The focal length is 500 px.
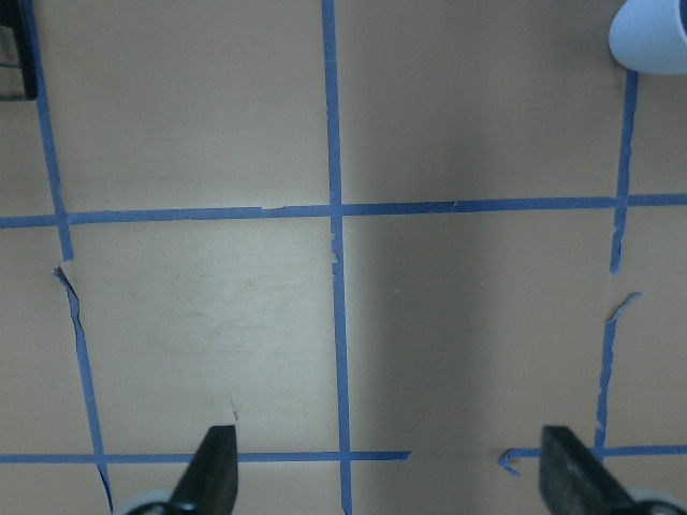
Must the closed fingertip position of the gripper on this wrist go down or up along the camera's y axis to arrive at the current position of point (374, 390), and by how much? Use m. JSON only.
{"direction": "down", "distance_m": 0.064}

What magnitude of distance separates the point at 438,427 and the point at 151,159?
0.352m

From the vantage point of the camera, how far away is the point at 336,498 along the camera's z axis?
1.602ft

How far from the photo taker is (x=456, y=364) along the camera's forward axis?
17.86 inches

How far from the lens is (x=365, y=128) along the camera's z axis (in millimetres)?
409

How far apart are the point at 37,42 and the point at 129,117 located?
92 mm

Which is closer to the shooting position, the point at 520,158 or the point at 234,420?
the point at 520,158

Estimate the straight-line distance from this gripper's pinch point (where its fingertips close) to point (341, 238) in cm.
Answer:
28.1

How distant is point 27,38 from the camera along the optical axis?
0.400 meters

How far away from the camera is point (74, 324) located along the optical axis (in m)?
0.454

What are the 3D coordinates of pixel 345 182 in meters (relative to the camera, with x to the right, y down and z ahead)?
(-0.001, -0.065, 0.420)

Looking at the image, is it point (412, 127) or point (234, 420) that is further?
point (234, 420)

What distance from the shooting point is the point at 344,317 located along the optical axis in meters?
0.447

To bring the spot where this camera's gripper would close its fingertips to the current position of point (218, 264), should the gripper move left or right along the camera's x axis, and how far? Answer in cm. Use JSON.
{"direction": "left", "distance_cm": 12.5}

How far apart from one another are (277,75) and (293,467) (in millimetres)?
359

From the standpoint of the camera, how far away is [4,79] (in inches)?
15.95

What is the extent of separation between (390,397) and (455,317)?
0.098 meters

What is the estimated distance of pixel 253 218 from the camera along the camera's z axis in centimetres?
42.9

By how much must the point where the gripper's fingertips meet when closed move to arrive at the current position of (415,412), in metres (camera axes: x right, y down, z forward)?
(0.053, 0.086, 0.305)

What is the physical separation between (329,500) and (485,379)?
7.69 inches

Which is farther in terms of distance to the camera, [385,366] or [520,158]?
[385,366]

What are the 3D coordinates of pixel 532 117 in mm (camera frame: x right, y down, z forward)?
(151, -115, 404)

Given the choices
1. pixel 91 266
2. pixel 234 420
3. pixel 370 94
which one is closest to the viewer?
pixel 370 94

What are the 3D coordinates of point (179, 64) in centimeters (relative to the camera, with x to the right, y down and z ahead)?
(-13.4, -15.7, 40.2)

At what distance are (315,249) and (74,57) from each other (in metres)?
0.250

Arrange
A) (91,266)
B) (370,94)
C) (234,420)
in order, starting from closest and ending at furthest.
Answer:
(370,94) → (91,266) → (234,420)

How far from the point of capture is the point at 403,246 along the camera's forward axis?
1.413ft
